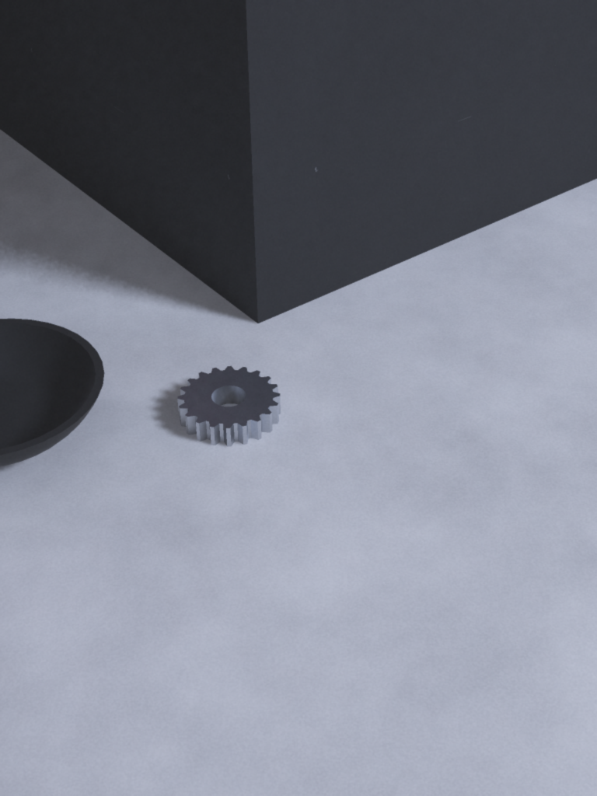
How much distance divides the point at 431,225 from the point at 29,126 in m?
0.204

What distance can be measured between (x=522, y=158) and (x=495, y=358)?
11.4cm

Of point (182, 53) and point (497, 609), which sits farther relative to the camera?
point (182, 53)

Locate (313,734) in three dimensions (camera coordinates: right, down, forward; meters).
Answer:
(0.004, 0.089, 0.331)

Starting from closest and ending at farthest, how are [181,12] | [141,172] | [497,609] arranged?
[497,609] < [181,12] < [141,172]

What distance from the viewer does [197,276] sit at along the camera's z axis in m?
0.511

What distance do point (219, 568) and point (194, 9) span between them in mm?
194

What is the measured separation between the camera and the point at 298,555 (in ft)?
1.262

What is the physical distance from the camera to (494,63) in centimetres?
49.5

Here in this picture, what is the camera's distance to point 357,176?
47.9cm

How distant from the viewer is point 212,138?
0.459m

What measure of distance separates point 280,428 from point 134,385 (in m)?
0.059

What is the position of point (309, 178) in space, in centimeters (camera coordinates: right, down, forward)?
(0.4, -8.1, 46.4)

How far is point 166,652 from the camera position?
35.4 centimetres

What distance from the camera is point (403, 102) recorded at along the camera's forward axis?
0.475 m

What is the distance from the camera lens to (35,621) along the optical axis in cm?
36.4

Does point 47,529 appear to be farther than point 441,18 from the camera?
No

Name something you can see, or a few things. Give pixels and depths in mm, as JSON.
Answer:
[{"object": "gear", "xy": [229, 420], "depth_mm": 425}]
